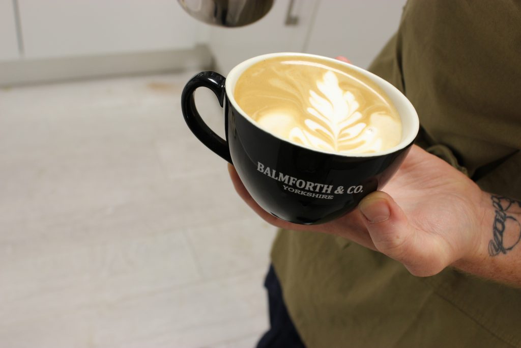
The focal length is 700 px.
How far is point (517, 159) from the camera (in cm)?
44.1
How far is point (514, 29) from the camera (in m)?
0.415
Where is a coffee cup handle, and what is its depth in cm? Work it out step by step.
Location: (196, 118)
Endpoints: (198, 73), (214, 152)
Size in the image = sqrt((214 - 198)^2 + (152 - 73)^2) = 81 px
Real size: about 4.7 cm
Distance = focal length * real size / size in the image = 700 * 4.7 / 81 = 40.6 cm
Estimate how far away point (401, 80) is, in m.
0.510
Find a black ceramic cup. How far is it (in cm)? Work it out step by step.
Location: (296, 163)
Endpoints: (185, 119), (387, 180)
Size in the image = sqrt((387 - 185)^2 + (180 - 119)^2) = 211 px
Real size: about 11.4 cm
Distance = focal length * real size / size in the image = 700 * 11.4 / 211 = 37.8 cm
